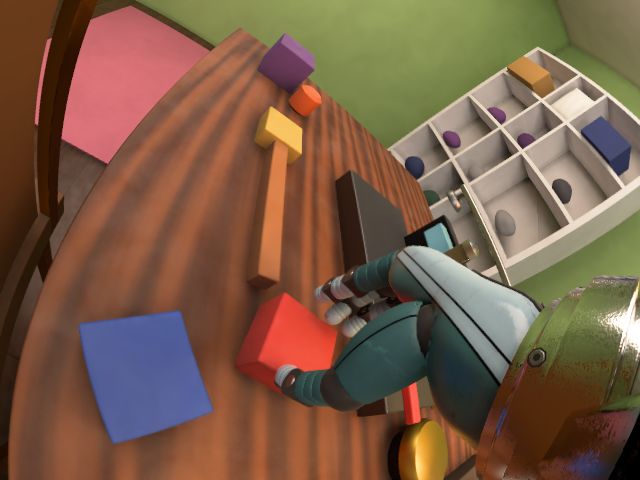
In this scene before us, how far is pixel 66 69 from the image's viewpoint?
0.413 ft

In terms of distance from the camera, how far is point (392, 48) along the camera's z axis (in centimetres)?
193.3

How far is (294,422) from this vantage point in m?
0.156

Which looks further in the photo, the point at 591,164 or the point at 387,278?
the point at 591,164

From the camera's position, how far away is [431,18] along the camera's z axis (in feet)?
5.485

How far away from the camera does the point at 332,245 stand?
287 mm

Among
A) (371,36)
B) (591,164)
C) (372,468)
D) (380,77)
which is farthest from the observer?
(380,77)

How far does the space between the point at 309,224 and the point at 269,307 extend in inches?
4.81

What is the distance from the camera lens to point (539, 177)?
111.0cm

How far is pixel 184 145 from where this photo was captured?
20.0cm

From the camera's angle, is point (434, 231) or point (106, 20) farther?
point (106, 20)

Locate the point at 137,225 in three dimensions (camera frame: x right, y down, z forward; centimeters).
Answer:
(-11.1, -0.9, 14.4)

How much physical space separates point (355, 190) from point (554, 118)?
5.718ft

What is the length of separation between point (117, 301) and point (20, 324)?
0.786m

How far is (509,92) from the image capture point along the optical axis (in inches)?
63.16

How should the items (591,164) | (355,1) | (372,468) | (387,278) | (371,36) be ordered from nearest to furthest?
(387,278) → (372,468) → (591,164) → (355,1) → (371,36)

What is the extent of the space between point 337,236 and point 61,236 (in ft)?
2.893

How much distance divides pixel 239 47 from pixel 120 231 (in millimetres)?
393

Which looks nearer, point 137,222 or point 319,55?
point 137,222

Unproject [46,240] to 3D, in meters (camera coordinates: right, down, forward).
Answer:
(-0.385, 0.001, 0.256)

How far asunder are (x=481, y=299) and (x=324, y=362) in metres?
0.123

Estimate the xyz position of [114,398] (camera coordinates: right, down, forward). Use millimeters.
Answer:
(-79, 61, 73)

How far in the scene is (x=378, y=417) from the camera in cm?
21.0
